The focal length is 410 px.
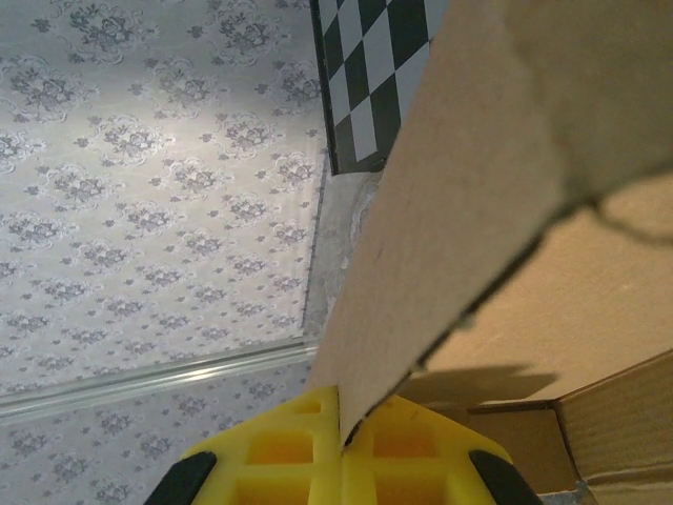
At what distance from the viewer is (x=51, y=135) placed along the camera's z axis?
16.74 inches

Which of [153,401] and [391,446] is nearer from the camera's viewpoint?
[391,446]

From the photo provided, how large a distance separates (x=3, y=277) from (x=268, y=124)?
1.312 ft

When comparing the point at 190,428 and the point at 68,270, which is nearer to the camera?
the point at 68,270

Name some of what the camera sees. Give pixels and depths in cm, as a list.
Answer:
- checkered board (368, 73): 28.6 cm

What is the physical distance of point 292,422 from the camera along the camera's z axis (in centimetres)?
7.4

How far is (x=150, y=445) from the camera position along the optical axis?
703 mm

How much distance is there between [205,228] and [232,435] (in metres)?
0.540

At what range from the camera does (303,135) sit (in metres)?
0.519

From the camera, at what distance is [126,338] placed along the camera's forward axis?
2.270 feet

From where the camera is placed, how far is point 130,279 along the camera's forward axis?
0.601m

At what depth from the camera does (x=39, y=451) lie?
67.6 cm

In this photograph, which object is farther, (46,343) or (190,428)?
(190,428)

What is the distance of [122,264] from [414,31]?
51.3cm

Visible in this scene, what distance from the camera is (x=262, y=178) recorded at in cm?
54.6

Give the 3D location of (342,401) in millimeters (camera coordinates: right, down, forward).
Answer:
(1, 29, 81)

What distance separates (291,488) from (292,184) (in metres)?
0.529

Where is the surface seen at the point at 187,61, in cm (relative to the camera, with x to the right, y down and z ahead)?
(-15.3, -19.6, 41.6)
